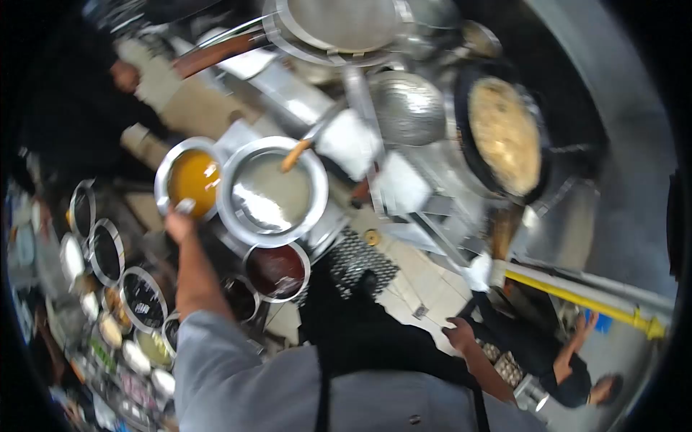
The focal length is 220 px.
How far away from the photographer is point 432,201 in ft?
1.611

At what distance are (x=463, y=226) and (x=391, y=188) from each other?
0.788ft

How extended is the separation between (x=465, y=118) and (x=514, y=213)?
37.3 centimetres

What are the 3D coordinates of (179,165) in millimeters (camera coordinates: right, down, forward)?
(-551, -195, 561)

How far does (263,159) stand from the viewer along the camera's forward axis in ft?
2.038

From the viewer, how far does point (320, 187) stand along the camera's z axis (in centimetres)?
55.9

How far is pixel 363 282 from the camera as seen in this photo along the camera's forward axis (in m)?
1.260

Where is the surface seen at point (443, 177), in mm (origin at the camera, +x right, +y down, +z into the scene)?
(287, -140, 606)

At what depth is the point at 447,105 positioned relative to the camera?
49.1 centimetres

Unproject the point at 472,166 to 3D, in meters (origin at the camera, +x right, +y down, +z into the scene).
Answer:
(0.349, -0.162, 0.525)

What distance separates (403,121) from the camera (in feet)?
1.781

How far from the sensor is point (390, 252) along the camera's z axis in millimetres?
1362

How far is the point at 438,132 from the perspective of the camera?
20.92 inches

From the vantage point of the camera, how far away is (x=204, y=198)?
652 millimetres
